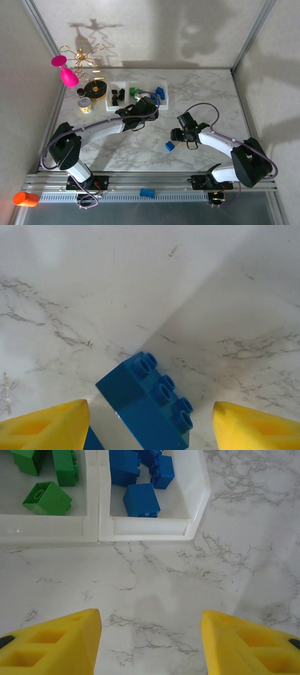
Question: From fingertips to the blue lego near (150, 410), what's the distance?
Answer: About 1.2 cm straight-line.

